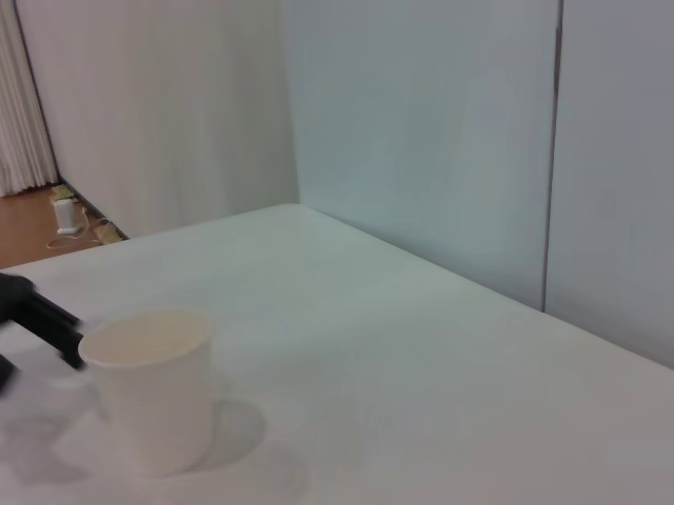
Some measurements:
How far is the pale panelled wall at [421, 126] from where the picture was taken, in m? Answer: The depth is 0.605 metres.
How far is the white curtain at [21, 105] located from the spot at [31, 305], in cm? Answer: Around 287.1 centimetres.
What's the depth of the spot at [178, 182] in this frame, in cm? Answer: Roughly 150.1 centimetres from the viewpoint.
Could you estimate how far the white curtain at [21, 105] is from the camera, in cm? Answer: I'd estimate 289.8 centimetres.
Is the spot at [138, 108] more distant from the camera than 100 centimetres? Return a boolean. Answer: true
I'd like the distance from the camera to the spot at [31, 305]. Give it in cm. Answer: Maybe 41.2 centimetres.
